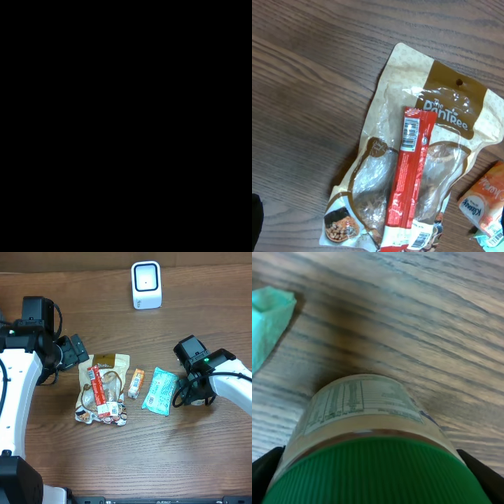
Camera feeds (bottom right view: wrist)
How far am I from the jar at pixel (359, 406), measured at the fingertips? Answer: Around 1.3 inches to the jar at pixel (359, 406).
